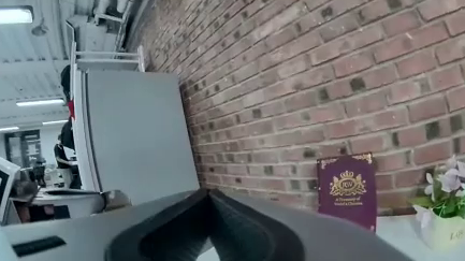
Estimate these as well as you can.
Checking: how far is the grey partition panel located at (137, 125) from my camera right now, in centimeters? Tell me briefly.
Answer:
That's 73.8 cm.
